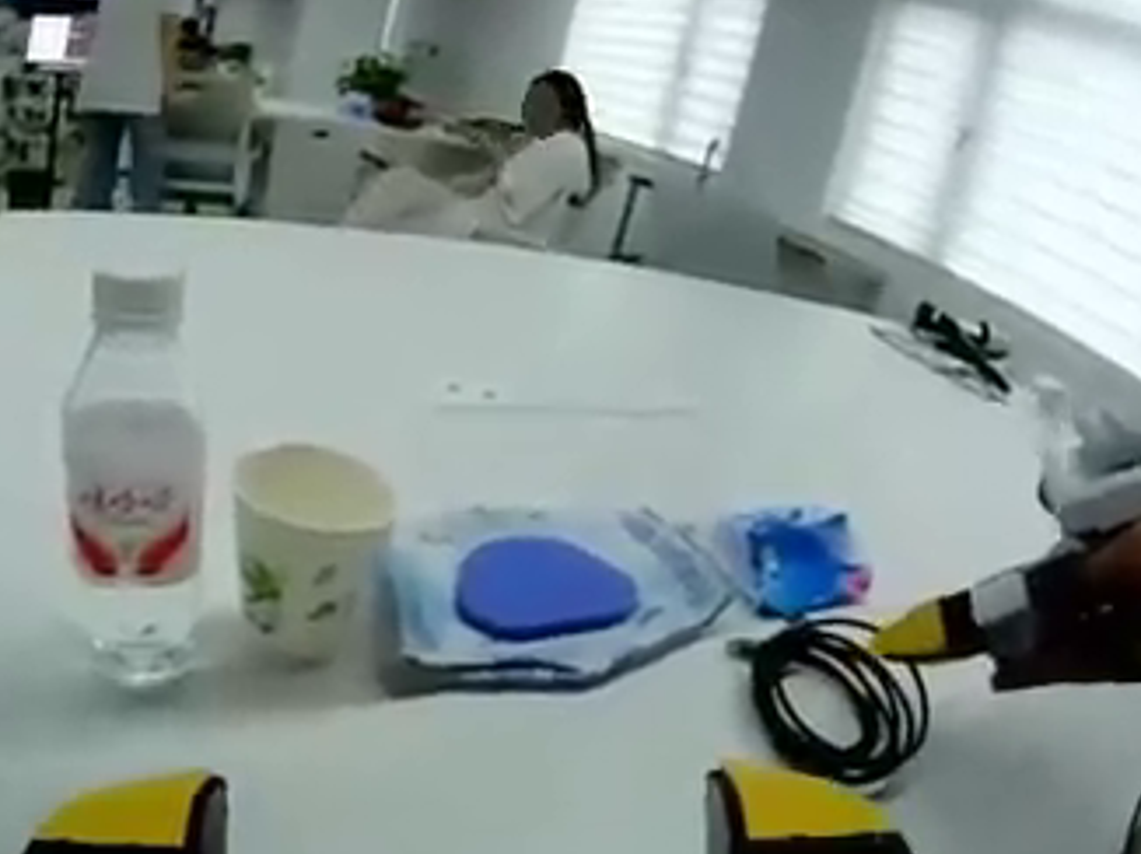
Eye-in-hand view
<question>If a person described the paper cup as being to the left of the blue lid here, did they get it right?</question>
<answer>Yes</answer>
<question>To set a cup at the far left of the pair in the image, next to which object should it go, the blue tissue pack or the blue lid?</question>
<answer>The blue lid</answer>
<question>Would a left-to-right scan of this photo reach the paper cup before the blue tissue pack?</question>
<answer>Yes</answer>
